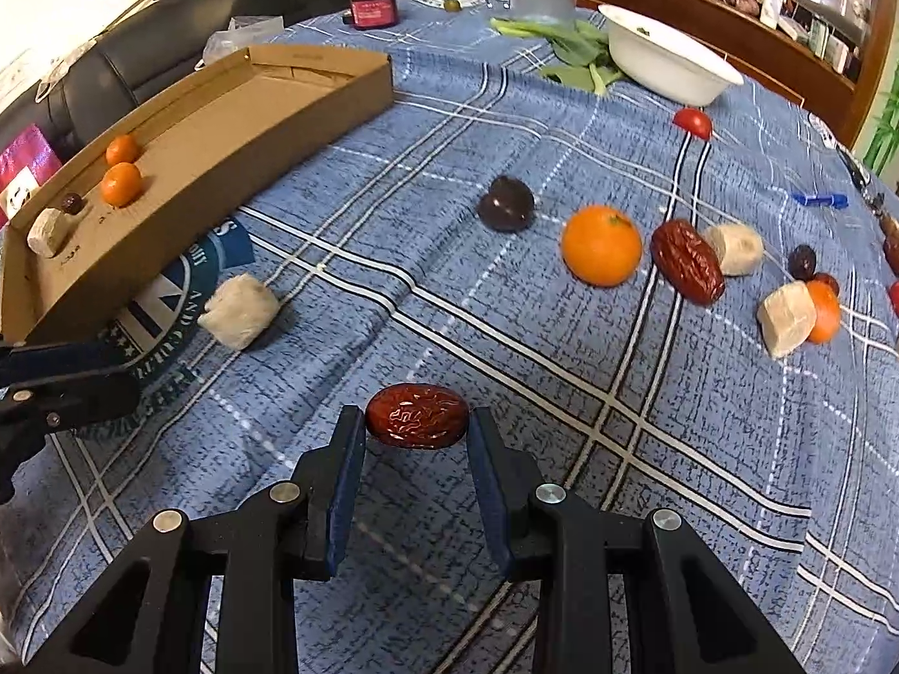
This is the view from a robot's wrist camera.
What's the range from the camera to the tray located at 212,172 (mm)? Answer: Approximately 176 mm.
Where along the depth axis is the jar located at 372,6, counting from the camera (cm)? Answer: Somewhere near 36.7 cm.
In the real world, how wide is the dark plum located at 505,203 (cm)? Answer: 2.6 cm, roughly.
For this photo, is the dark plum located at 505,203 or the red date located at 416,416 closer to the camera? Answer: The red date is nearer.
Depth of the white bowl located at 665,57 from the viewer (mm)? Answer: It's about 218 mm away.
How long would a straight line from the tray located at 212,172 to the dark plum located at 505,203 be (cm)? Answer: About 14.7 cm apart.
